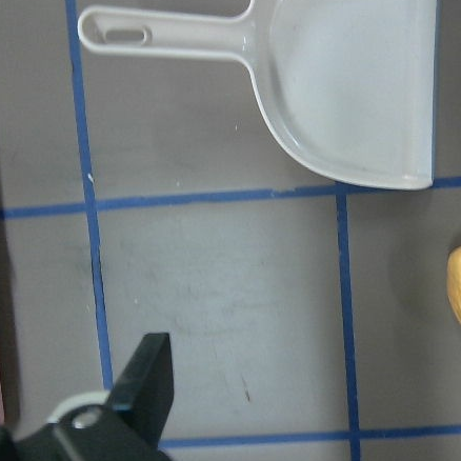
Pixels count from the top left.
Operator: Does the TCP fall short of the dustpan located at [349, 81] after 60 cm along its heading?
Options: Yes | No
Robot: No
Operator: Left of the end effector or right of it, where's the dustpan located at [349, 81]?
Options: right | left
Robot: right
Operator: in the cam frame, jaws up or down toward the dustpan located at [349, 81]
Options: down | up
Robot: up
